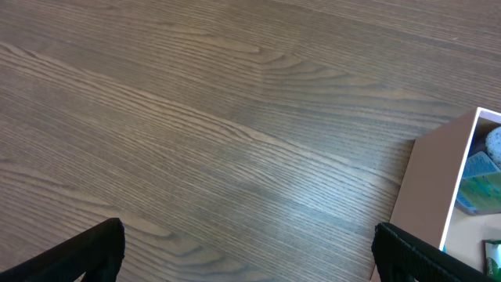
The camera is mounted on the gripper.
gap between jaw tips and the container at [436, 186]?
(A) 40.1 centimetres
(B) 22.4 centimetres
B
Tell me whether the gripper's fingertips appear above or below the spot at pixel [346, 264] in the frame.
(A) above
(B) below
A
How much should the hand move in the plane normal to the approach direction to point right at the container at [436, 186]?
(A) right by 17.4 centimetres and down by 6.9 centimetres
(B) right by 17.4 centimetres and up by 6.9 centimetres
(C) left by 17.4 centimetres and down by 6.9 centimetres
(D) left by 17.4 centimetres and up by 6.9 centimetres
A
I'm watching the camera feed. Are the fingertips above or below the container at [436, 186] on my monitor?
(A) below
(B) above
A
